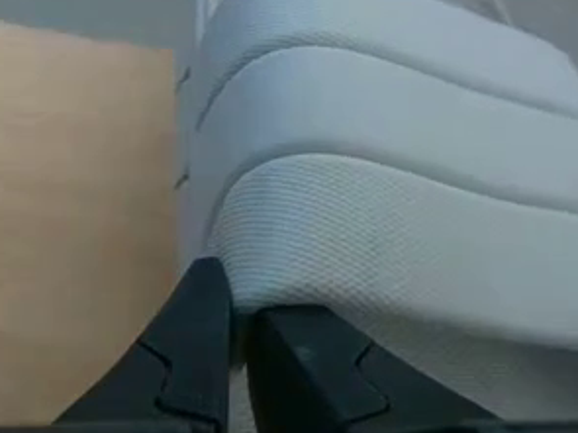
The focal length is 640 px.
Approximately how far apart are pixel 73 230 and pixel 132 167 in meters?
0.04

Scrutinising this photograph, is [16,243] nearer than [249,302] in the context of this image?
No

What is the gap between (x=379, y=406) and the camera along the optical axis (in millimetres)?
65

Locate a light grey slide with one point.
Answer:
(426, 202)

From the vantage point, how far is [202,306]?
85 mm

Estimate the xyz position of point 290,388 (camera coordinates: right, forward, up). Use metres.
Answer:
(0.000, 0.079, -0.021)

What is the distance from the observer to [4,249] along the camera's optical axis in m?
0.23

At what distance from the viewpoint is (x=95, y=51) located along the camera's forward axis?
0.28 metres

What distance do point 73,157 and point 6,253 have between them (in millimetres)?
49

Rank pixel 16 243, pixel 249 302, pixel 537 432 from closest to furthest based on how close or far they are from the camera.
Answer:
pixel 537 432
pixel 249 302
pixel 16 243

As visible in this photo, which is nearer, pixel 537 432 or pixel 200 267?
pixel 537 432

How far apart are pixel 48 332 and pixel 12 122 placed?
0.09 m

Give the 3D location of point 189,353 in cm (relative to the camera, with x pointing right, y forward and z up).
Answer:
(-1.1, 7.2, -1.5)

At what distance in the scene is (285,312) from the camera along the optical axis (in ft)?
0.29

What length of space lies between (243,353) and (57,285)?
0.16 m

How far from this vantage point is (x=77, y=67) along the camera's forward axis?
26.9cm

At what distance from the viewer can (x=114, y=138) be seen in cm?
26.4

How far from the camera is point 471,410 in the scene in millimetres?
67
